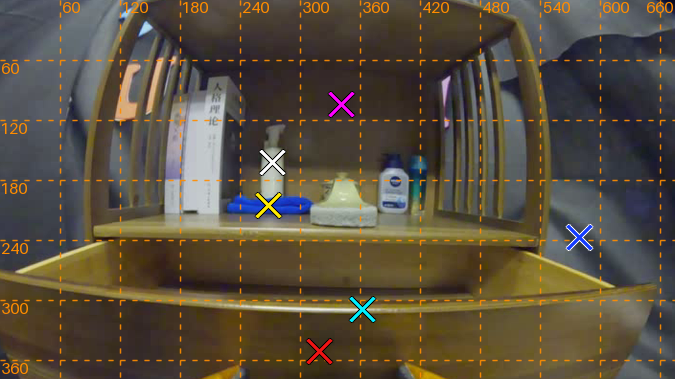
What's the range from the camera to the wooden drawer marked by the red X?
4.9 inches.
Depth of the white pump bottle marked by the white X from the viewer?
23.5 inches.
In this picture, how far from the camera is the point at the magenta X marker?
26.0 inches.
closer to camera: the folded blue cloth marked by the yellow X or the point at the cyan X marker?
The point at the cyan X marker.
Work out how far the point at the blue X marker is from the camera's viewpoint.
27.4 inches.
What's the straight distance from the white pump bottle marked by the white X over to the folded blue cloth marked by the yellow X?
5.4 inches.
